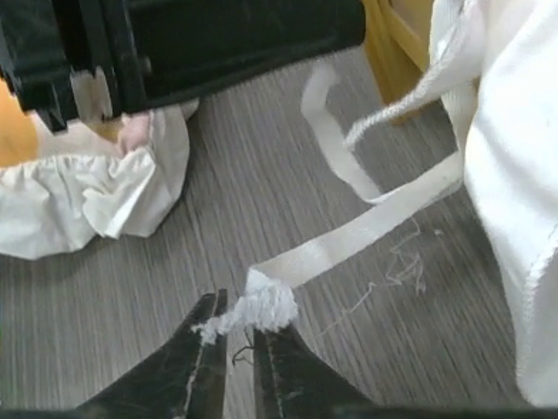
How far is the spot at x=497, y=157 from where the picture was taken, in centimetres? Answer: About 12.4 cm.
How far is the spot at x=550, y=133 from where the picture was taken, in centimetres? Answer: About 11.2 cm.
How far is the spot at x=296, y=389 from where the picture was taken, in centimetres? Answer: About 8.6 cm.
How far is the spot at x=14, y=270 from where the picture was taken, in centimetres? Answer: About 32.9 cm.
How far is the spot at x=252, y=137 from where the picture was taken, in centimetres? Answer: About 31.4 cm.
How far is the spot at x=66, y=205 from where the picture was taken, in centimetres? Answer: About 30.6 cm.
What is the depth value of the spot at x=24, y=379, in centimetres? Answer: 28.7 cm from the camera.
